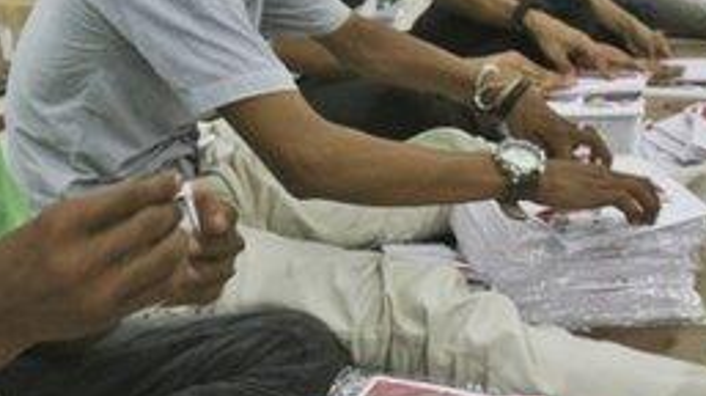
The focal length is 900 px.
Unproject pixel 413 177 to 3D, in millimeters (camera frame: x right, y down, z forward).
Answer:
(85, -32, 1363)

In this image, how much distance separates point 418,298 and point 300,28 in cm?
63

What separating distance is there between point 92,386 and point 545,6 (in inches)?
73.1

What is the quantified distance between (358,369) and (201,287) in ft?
1.98

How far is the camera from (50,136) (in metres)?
1.38

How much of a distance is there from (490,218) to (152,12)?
75 centimetres

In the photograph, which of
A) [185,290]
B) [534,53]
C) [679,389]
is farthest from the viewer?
[534,53]

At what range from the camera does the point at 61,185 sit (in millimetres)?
1386

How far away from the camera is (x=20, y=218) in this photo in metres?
1.11

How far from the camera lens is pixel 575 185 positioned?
4.64ft

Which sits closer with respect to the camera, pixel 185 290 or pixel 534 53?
pixel 185 290

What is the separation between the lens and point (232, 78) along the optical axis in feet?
4.05

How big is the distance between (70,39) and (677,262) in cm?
110

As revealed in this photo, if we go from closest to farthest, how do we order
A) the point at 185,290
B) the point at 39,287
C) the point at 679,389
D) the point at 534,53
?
the point at 39,287
the point at 185,290
the point at 679,389
the point at 534,53

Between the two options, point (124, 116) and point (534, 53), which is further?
point (534, 53)

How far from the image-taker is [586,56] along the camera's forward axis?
2478 mm

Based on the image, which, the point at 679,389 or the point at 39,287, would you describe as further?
the point at 679,389

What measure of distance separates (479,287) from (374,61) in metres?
0.51

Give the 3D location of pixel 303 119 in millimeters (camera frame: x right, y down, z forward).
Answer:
(-74, -113, 1294)

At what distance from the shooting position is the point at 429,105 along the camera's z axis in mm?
2261

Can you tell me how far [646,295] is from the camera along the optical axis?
1653 millimetres

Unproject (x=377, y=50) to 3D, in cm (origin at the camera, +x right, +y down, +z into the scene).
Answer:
(5, -30, 187)

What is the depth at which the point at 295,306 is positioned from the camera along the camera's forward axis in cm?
146
